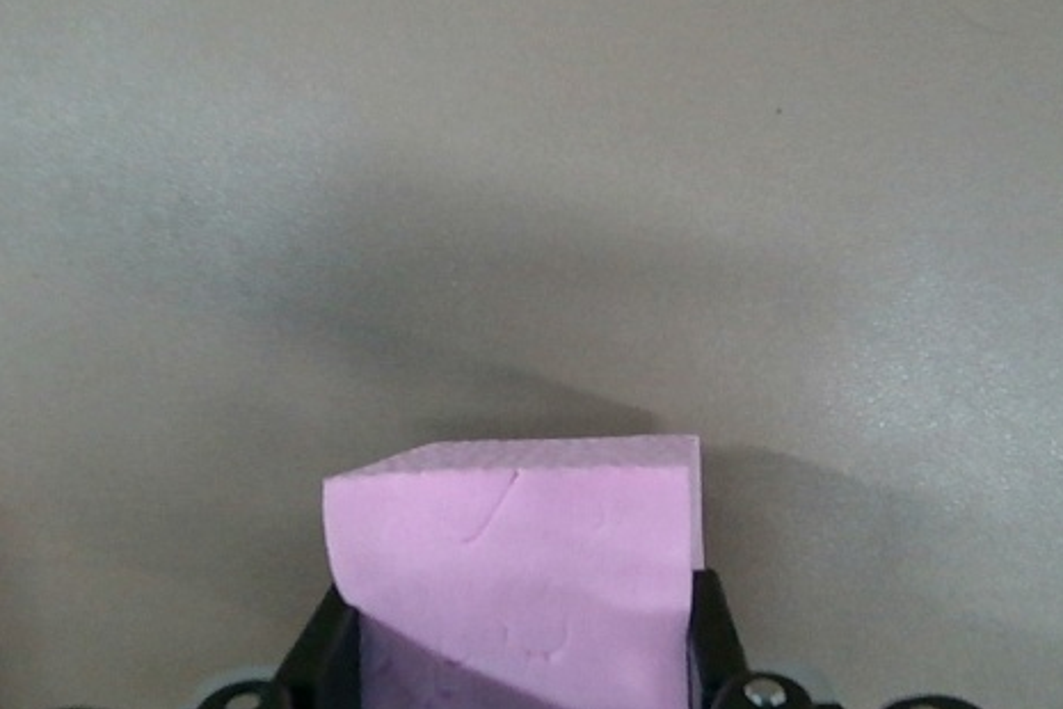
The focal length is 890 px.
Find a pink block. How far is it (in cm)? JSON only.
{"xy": [517, 570], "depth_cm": 13.1}
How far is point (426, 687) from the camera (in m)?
0.132
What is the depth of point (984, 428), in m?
0.202
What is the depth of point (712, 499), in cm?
21.0
